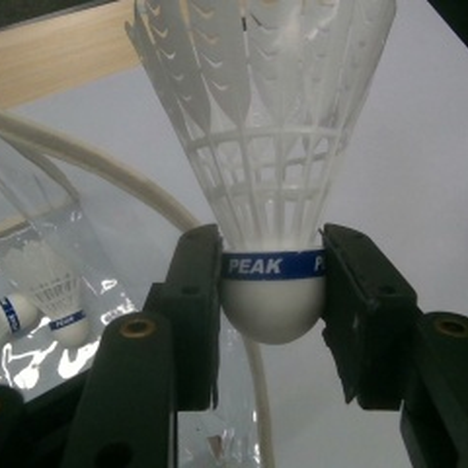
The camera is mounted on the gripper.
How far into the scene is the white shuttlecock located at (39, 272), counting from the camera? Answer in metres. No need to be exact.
0.30 metres.
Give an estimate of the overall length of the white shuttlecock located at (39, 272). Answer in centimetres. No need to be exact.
9 centimetres.
